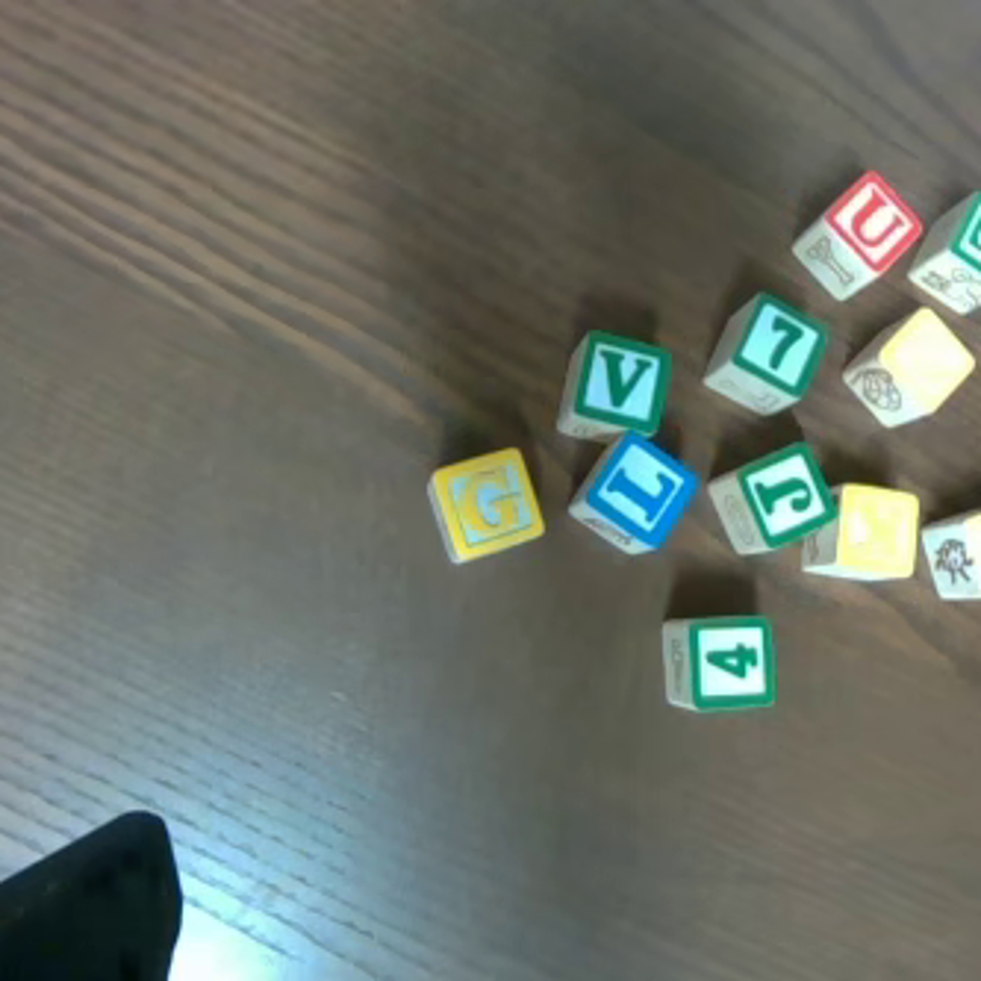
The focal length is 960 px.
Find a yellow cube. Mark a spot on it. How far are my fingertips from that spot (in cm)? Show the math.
Where the fingertips would meet: pixel (586, 870), depth: about 9.5 cm
Yellow cube: pixel (487, 514), depth: about 31.1 cm
Ahead = object depth - fingertip depth = 31.1 - 9.5 = 21.6 cm
Right of the fingertips: about -3.4 cm
Down from the fingertips: about -3.9 cm
Total distance = sqrt(ahead^2 + right^2 + down^2) = sqrt(21.6^2 + (-3.4)^2 + (-3.9)^2) = 22.2 cm
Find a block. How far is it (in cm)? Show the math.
Pixel: (867, 231)
Edges: (830, 210), (888, 268)
Apparent span = sqrt((888 - 830)^2 + (268 - 210)^2) = 82 px
True span: about 3.0 cm
Depth = focal length * true span / apparent span = 960 * 3.0 / 82 = 35.1 cm
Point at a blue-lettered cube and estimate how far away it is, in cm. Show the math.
Pixel: (631, 502)
Edges: (607, 537), (664, 451)
Apparent span = sqrt((664 - 607)^2 + (537 - 451)^2) = 103 px
True span: about 3.5 cm
Depth = focal length * true span / apparent span = 960 * 3.5 / 103 = 32.6 cm
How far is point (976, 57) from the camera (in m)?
0.406
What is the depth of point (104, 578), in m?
0.312
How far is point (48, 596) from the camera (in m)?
0.307
